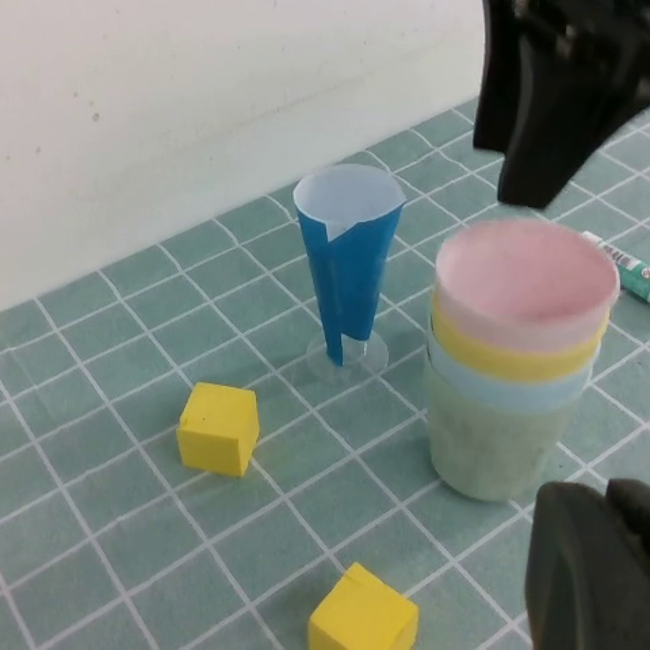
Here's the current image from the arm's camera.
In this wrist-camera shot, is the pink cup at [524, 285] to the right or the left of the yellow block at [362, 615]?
right

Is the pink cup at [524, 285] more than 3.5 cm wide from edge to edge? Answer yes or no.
yes

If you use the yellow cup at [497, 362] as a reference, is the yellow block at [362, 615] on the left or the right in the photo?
left

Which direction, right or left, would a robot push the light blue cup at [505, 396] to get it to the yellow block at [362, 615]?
left

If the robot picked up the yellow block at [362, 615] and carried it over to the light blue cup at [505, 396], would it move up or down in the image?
up

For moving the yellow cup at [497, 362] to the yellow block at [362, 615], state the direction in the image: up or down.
down

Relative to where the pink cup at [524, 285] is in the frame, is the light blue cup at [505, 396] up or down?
down

